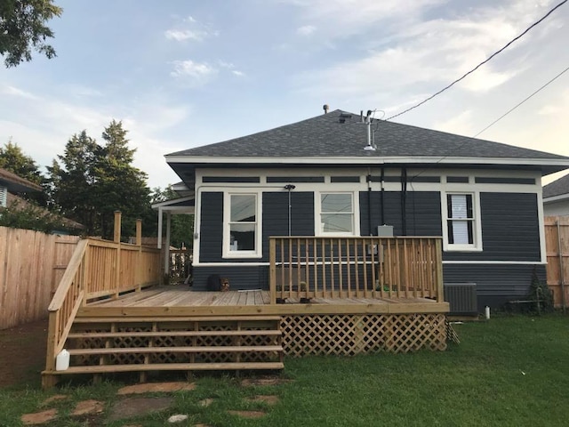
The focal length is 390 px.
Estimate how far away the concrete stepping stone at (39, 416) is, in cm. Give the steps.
Opposite edges: (21, 421), (57, 414)
True span ≈ 30.8 cm
Apparent span = √((57 − 21)² + (421 − 414)²) = 37 px
Depth = focal length × true span ÷ apparent span = 390 × 30.8 ÷ 37 = 324.6 cm
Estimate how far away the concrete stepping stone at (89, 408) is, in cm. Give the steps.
Opposite edges: (72, 410), (104, 407)
True span ≈ 28.7 cm
Apparent span = √((104 − 72)² + (410 − 407)²) = 32 px
Depth = focal length × true span ÷ apparent span = 390 × 28.7 ÷ 32 = 349.8 cm
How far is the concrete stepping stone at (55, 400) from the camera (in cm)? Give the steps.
Opposite edges: (41, 404), (67, 396)
True span ≈ 26.8 cm
Apparent span = √((67 − 41)² + (404 − 396)²) = 27 px
Depth = focal length × true span ÷ apparent span = 390 × 26.8 ÷ 27 = 387.1 cm
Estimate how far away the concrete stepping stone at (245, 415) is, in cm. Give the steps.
Opposite edges: (229, 413), (266, 414)
True span ≈ 31.7 cm
Apparent span = √((266 − 229)² + (414 − 413)²) = 37 px
Depth = focal length × true span ÷ apparent span = 390 × 31.7 ÷ 37 = 334.1 cm
